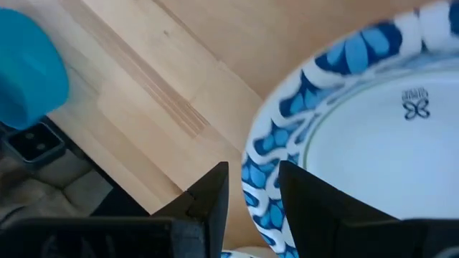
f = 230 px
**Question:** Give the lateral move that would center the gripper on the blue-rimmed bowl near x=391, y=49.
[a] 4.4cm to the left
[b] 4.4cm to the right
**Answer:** b

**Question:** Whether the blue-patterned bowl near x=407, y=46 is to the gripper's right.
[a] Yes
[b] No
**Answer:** a

